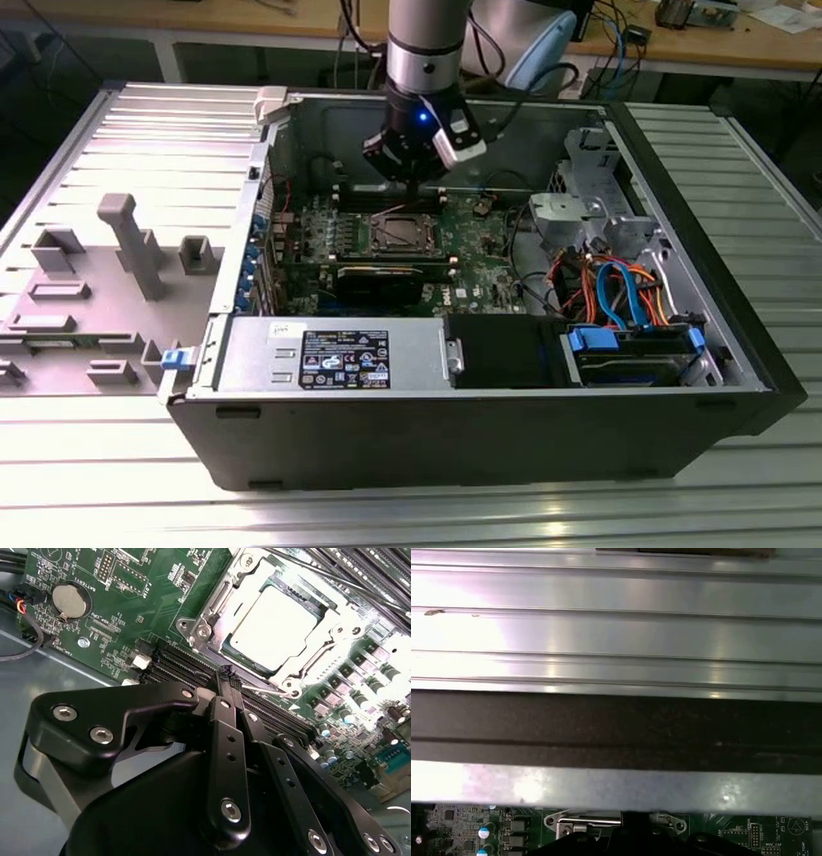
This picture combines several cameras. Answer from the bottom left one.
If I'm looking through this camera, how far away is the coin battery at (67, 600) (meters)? roughly 0.152 m
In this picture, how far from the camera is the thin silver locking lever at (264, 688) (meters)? roughly 0.185 m
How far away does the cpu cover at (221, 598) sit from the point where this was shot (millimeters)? roughly 147 mm
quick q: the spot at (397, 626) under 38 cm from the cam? yes
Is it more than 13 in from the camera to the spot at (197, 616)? no
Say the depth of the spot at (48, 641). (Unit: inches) roughly 6.6 in
